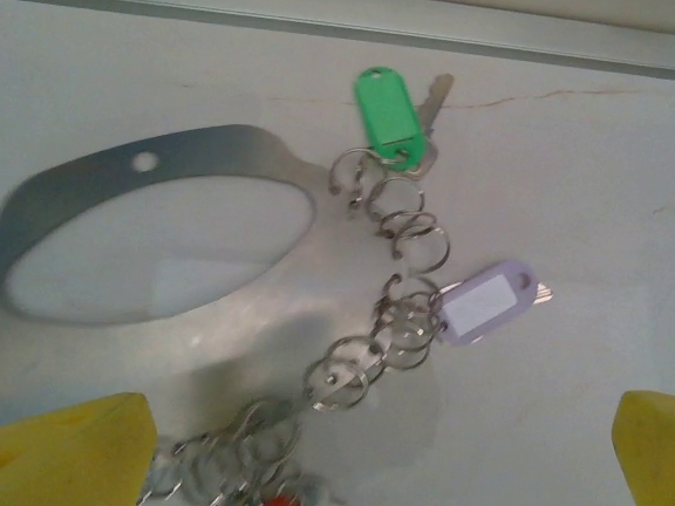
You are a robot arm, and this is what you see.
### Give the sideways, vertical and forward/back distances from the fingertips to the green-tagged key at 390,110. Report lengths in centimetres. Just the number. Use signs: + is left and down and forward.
-0.4, -3.9, +12.8

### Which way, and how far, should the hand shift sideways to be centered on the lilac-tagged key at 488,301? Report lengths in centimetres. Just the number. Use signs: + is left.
-4.4

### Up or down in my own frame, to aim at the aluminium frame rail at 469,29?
up

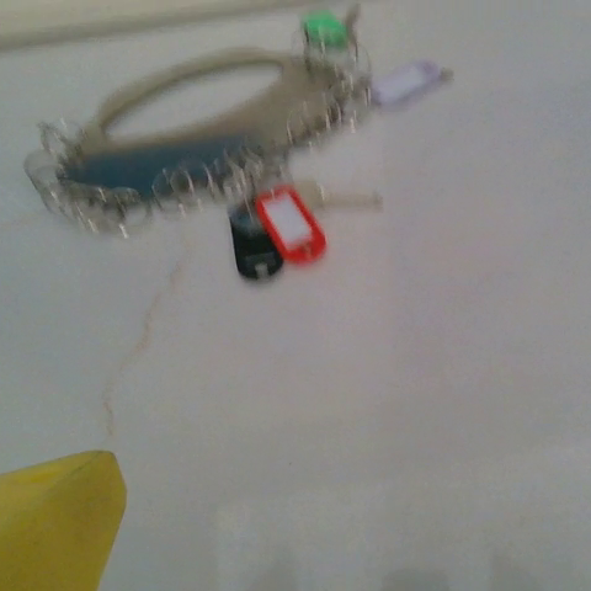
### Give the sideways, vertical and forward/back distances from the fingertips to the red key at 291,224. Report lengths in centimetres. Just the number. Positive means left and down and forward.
+3.3, -0.3, +15.0

